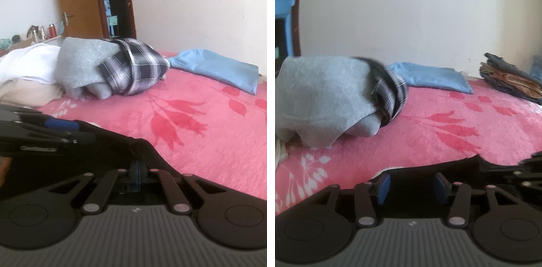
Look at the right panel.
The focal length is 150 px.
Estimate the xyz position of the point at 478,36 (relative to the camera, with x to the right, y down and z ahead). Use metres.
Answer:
(0.605, -0.869, 1.072)

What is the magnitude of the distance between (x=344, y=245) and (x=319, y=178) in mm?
166

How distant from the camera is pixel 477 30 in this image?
1.044 m

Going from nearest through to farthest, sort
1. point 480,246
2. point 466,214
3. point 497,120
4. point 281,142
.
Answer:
point 480,246 < point 466,214 < point 281,142 < point 497,120

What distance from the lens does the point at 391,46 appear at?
1208 mm

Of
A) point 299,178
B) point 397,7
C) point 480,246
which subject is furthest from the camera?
point 397,7

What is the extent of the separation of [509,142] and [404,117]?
21.1cm

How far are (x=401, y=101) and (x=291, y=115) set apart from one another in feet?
0.579

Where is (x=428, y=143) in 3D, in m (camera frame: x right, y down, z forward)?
(0.031, 0.015, 0.244)

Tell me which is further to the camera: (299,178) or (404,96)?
(404,96)

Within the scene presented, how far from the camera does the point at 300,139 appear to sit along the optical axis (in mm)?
237

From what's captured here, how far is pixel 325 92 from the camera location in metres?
0.168

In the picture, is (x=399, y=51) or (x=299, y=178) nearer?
(x=299, y=178)

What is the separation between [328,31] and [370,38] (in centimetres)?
47.2

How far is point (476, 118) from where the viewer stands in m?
0.313

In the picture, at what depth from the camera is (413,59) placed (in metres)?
1.260

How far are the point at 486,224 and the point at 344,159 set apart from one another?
0.660 feet

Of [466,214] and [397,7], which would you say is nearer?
[466,214]

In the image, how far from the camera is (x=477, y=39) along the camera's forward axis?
1.088 m

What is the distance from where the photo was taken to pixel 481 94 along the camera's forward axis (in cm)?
42.9

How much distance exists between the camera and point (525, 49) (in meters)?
1.025

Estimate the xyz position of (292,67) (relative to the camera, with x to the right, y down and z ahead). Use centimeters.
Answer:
(-16.3, -9.4, 15.7)

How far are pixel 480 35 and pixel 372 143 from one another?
1.393 m
